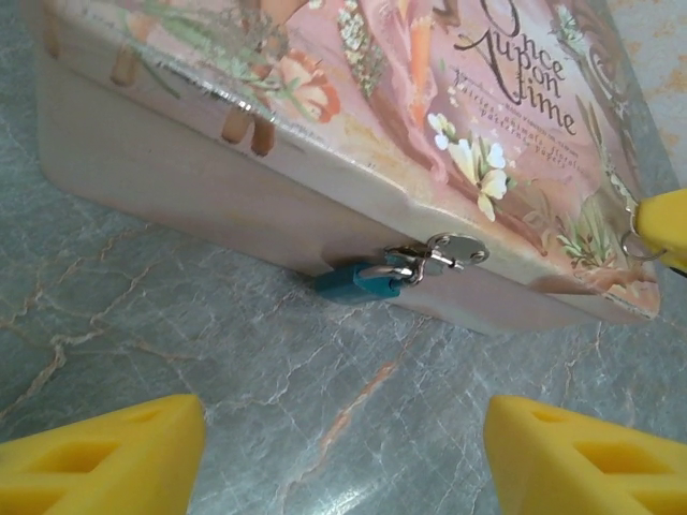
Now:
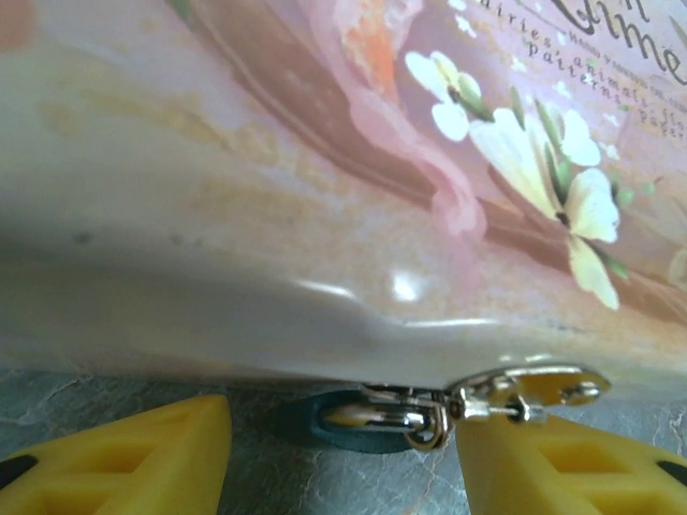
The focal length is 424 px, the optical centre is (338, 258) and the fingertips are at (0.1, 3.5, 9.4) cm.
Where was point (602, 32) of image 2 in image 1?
[526, 103]
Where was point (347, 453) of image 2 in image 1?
[360, 317]
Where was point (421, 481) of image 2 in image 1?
[397, 350]
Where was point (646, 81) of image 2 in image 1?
[546, 131]
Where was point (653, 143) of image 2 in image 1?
[538, 162]
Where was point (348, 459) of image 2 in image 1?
[358, 326]
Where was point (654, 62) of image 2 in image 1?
[555, 121]
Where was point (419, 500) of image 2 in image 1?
[395, 361]
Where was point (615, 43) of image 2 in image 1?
[533, 110]
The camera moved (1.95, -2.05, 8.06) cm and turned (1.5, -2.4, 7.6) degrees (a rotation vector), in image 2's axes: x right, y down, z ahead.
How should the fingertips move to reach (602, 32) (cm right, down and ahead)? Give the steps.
In image 1: (526, 103)
Lens distortion: small
With the camera's turn undone = (526, 103) rotated by (-1.5, 2.4, -7.6) degrees = (524, 88)
Disparity in x = 524 - 602 = -78 px
Pixels from centre = 524 - 338 = 186 px
Depth = (focal length × move right - pixels from centre × move ahead) / disparity = (424 × 1.95 - 186 × 8.06) / (-78) = (826.8 - 1499.16) / (-78) = -672.36 / (-78) = 8.6 cm
Right of the camera ≈ 5.5 cm
Down from the camera ≈ -4.7 cm
From the fingertips = (right, down, depth) - fingertips = (5.5, -4.7, 8.6) - (0.1, 3.5, 9.4) = (5.4, -8.2, -0.8) cm
Between the fingers? no
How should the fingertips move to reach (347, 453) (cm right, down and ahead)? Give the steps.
In image 1: (360, 317)
Lens distortion: small
With the camera's turn undone = (360, 317) rotated by (-1.5, 2.4, -7.6) degrees = (386, 324)
Disparity in y = 324 - 453 = -129 px
Pixels from centre = 324 - 258 = 66 px
Depth = (focal length × move down - pixels from centre × move ahead) / disparity = (424 × (-2.05) - 66 × 8.06) / (-129) = (-869.2 - 531.96) / (-129) = -1401.16 / (-129) = 10.9 cm
Right of the camera = (x - centre x) × depth / focal length = (347 - 338) × 10.9 / 424 = 0.2 cm
Down from the camera = (y - centre y) × depth / focal length = (453 - 258) × 10.9 / 424 = 5.0 cm
From the fingertips = (right, down, depth) - fingertips = (0.2, 5.0, 10.9) - (0.1, 3.5, 9.4) = (0.1, 1.5, 1.5) cm
Between the fingers? no
